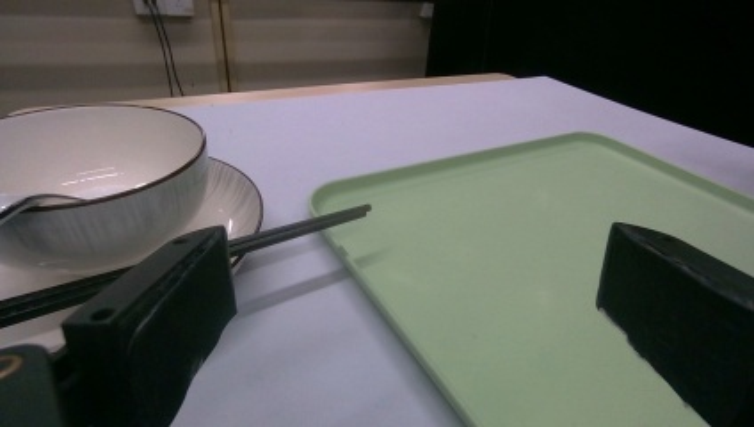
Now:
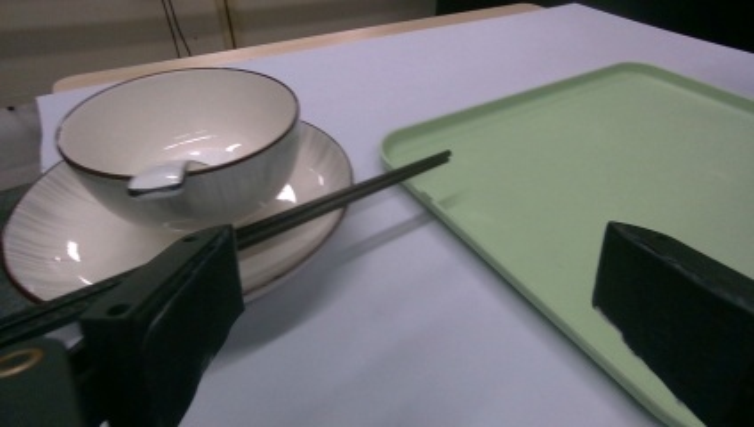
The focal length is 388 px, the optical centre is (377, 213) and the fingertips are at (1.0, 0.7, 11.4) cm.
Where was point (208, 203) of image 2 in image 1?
[70, 243]
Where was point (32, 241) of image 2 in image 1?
out of view
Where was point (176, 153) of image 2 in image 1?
[79, 189]
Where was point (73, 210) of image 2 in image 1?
out of view
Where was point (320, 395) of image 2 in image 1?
out of view
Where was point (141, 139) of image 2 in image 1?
[37, 172]
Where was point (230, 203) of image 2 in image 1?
[99, 244]
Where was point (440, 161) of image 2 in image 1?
[358, 214]
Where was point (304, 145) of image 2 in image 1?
[221, 188]
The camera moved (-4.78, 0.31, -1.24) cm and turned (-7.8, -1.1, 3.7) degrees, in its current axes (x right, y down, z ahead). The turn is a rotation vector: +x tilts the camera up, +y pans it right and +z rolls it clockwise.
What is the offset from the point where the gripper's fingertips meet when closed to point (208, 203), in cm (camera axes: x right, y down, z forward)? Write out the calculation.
Match in image 1: (70, 243)
Lens distortion: small
With the camera's turn undone = (70, 243) rotated by (7.8, 1.1, -3.7) degrees = (84, 209)
Parallax in x = 84 - 208 = -124 px
Pixels from centre = 84 - 377 = -293 px
Depth = (focal length × move right - pixels from centre × move ahead) / parallax = (388 × (-4.78) - (-293) × (-1.24)) / (-124) = (-1854.64 - 363.32) / (-124) = -2217.96 / (-124) = 17.9 cm
Right of the camera = (x - centre x) × depth / focal length = (208 - 377) × 17.9 / 388 = -7.8 cm
Down from the camera = (y - centre y) × depth / focal length = (203 - 213) × 17.9 / 388 = -0.5 cm
From the fingertips = (right, down, depth) - fingertips = (-7.8, -0.5, 17.9) - (1.0, 0.7, 11.4) = (-8.8, -1.2, 6.5) cm
Is that point where the fingertips would close? no
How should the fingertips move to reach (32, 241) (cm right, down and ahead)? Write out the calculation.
Match in image 1: out of view, so can't triangulate
Depth by eye ≈ 19.7 cm
Right of the camera ≈ -17.7 cm
Down from the camera ≈ 1.4 cm
From the fingertips = (right, down, depth) - fingertips = (-17.7, 1.4, 19.7) - (1.0, 0.7, 11.4) = (-18.7, 0.7, 8.3) cm
Is that point where the fingertips would close? no
